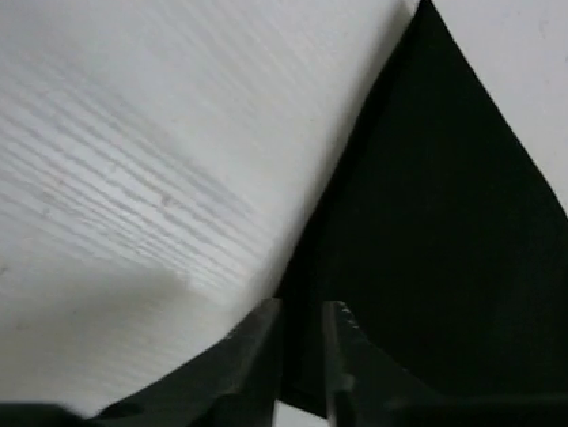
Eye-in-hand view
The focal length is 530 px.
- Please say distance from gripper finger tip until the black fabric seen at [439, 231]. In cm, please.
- around 11.7 cm
